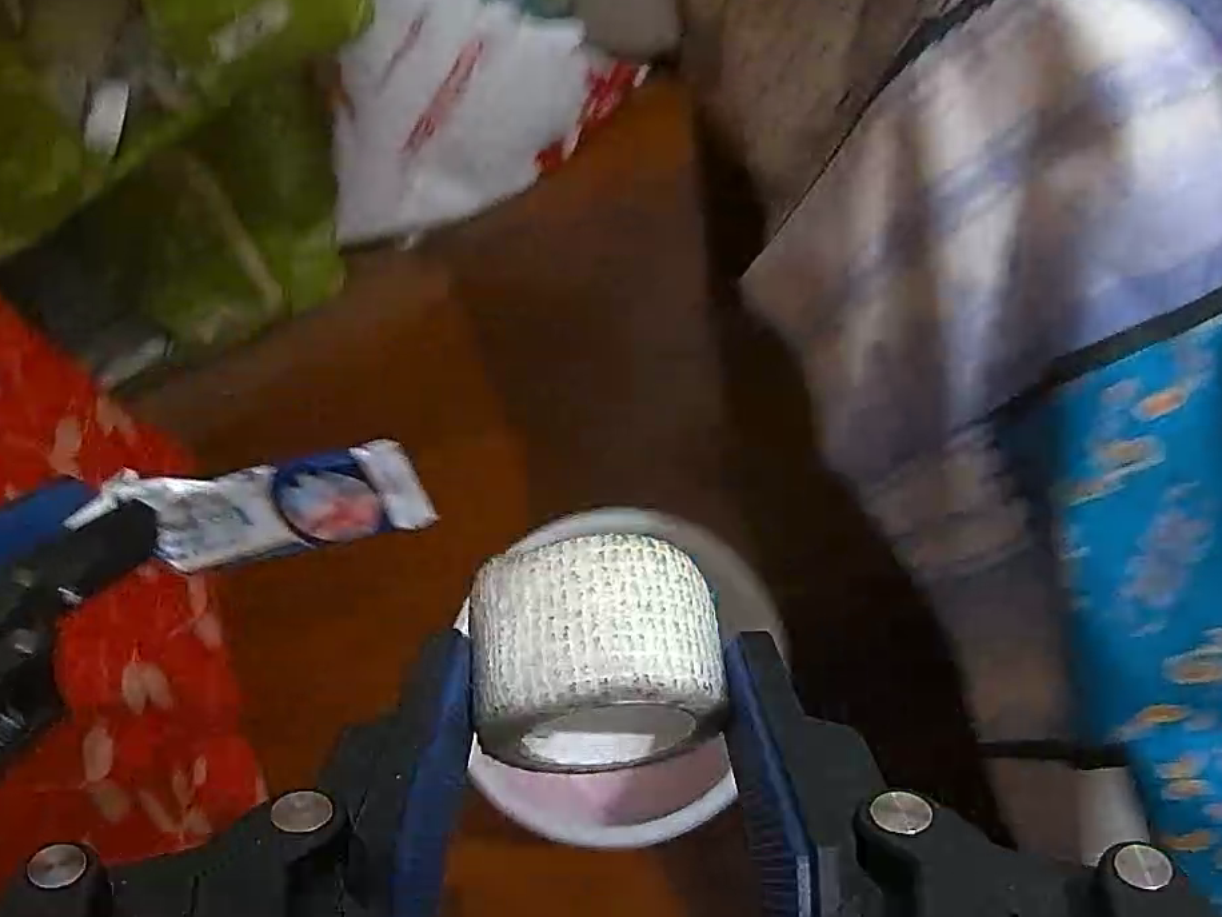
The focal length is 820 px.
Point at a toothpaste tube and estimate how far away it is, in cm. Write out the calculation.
Pixel: (342, 495)
Edge pixels: (248, 469), (259, 557)
Size in pixels = sqrt((259 - 248)^2 + (557 - 469)^2) = 89 px
Actual size ≈ 2.4 cm
Depth = focal length * actual size / size in pixels = 820 * 2.4 / 89 = 22.1 cm
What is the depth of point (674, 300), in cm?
76.1
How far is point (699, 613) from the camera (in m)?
0.112
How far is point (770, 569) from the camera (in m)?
0.636
